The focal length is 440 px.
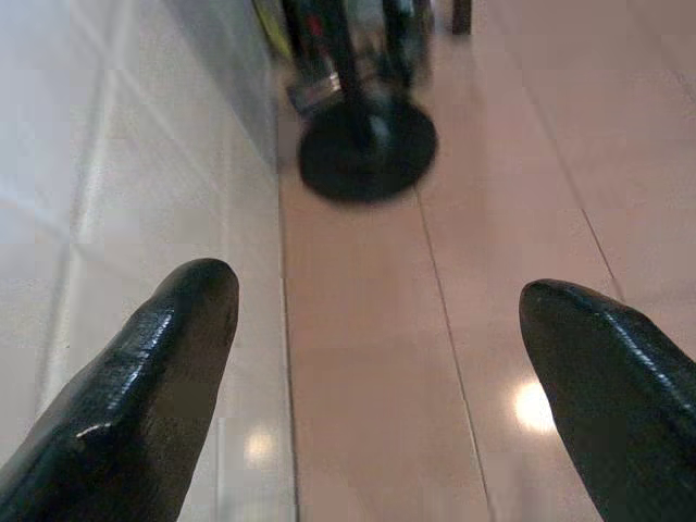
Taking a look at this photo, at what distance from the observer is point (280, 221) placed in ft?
2.913

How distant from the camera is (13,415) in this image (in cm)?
22.5

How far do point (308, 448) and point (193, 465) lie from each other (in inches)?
27.86

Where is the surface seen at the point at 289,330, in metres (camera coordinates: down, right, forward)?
(0.125, -0.117, 0.811)

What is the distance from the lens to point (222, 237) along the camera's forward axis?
550mm

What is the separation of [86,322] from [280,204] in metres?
0.636

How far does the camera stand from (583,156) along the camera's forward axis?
0.840 meters

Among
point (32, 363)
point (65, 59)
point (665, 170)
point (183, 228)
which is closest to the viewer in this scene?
point (32, 363)

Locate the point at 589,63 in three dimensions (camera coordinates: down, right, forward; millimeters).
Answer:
(-408, 486, 907)

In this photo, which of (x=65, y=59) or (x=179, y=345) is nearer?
(x=179, y=345)

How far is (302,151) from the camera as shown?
37.28 inches

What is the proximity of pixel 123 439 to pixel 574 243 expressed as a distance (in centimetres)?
84.7

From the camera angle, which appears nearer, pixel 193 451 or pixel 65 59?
pixel 193 451

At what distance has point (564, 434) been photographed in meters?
0.083

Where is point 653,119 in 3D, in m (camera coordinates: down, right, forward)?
(-0.273, 0.572, 0.842)

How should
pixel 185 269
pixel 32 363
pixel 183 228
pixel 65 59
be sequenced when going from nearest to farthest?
pixel 185 269
pixel 32 363
pixel 65 59
pixel 183 228

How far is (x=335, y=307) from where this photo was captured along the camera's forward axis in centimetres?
81.7

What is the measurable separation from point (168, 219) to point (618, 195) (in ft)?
2.522

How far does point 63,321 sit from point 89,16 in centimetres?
25.7

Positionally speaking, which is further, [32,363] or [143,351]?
[32,363]

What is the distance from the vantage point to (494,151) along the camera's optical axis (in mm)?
870

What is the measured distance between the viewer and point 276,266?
81.6 cm

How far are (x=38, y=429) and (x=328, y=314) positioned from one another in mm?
762
